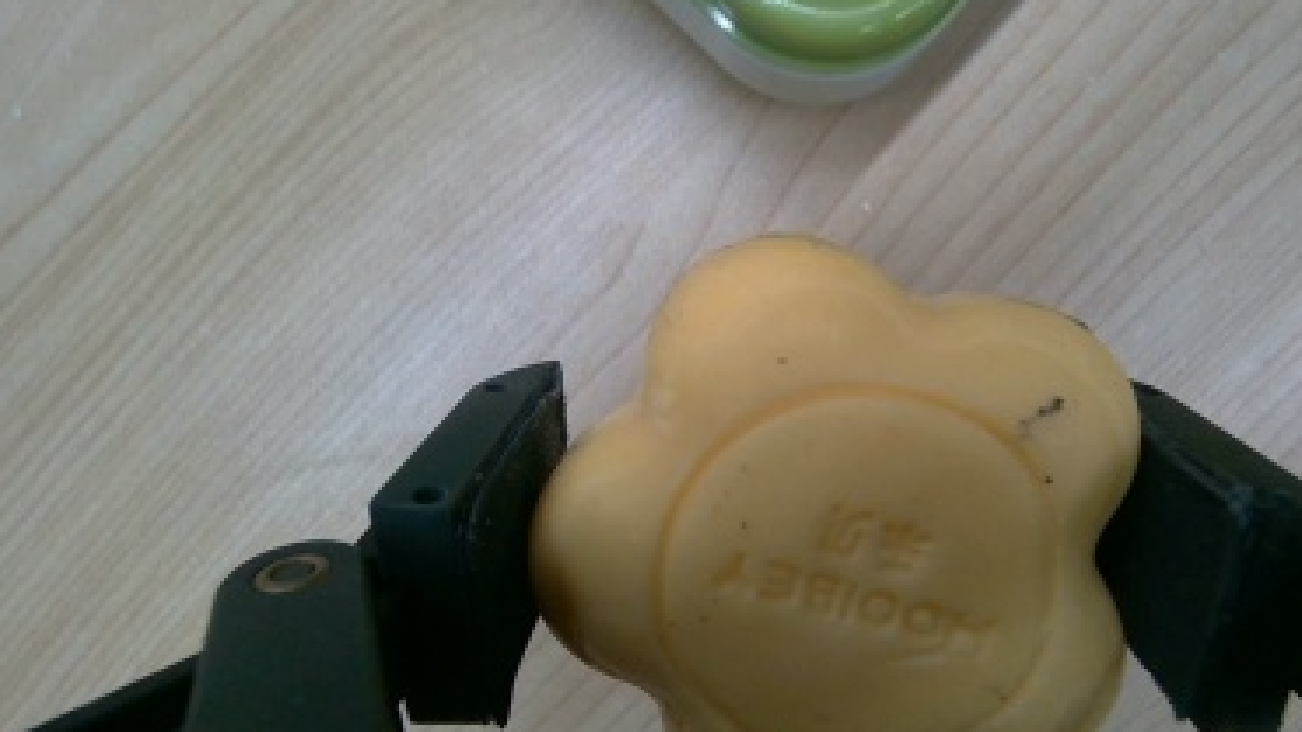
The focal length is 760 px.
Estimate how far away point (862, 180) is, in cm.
13.8
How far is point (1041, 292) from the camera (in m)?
0.141
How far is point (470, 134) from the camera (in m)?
0.138
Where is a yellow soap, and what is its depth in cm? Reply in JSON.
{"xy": [820, 520], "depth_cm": 6.0}
